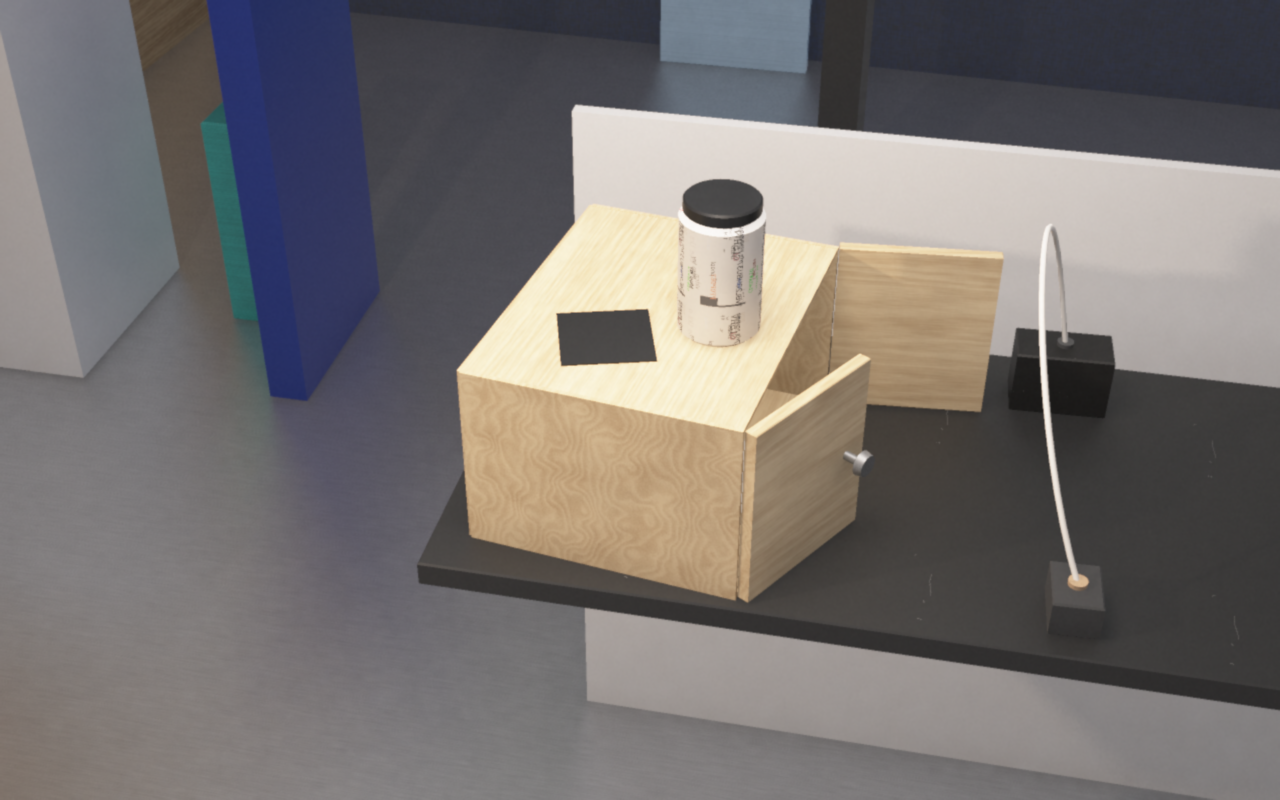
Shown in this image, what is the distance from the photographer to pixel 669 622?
2663mm

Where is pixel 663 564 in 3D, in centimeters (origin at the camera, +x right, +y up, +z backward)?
(2.4, -16.8, -165.0)

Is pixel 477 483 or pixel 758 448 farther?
pixel 477 483

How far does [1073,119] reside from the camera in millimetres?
4692

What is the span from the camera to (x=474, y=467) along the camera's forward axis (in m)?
1.666

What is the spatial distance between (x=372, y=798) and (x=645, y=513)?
4.025 feet

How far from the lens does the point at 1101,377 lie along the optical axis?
1.866 meters

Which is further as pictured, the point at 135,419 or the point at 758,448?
the point at 135,419

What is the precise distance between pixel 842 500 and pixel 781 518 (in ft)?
0.369

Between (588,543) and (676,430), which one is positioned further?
(588,543)

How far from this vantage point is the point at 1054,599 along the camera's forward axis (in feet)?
5.198

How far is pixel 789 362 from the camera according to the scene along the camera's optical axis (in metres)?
1.907

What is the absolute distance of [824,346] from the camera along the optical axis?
187.8 centimetres

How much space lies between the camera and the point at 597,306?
170.2cm

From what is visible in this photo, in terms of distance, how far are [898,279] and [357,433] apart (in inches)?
73.52

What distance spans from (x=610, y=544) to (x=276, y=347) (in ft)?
6.473

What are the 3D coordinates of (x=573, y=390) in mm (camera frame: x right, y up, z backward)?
(-65, 9, -1577)
